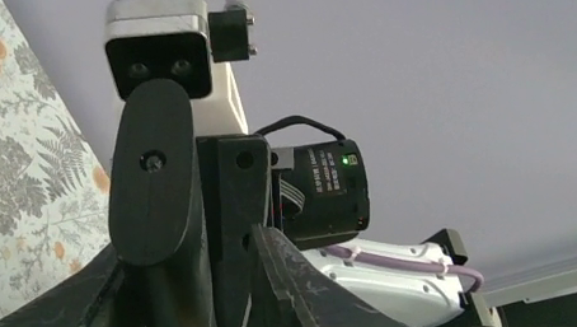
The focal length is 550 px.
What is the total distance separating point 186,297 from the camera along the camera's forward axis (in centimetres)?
9.8

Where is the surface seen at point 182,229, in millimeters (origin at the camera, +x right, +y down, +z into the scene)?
(-18, 11, 89)

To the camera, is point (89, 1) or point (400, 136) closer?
point (89, 1)

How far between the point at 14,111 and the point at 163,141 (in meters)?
0.657

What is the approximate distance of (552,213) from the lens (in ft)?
2.844

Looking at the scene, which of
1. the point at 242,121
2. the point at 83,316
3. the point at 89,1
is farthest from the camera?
the point at 89,1

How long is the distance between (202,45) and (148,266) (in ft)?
0.476

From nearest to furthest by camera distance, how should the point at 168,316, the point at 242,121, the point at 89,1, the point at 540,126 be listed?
1. the point at 168,316
2. the point at 242,121
3. the point at 89,1
4. the point at 540,126

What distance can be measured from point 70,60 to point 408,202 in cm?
55.5

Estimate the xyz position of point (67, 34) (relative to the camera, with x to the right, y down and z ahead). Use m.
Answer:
(-0.323, -0.188, 0.765)

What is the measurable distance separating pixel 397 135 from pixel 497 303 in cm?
33.2

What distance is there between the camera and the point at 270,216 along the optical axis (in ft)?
0.747

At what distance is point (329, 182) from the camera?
31.4 cm

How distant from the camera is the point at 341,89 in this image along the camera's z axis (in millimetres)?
794

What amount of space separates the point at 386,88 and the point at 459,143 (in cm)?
13.4

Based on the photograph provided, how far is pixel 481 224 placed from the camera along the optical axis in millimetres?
879

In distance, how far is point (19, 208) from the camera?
1.993ft

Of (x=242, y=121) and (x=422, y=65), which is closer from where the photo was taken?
(x=242, y=121)

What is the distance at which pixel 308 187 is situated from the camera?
31.2 cm

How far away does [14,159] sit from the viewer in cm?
62.8

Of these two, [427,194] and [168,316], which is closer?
[168,316]

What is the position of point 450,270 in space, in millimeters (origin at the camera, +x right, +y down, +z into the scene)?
(137, 92, 492)

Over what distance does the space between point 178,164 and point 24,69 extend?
2.373 feet
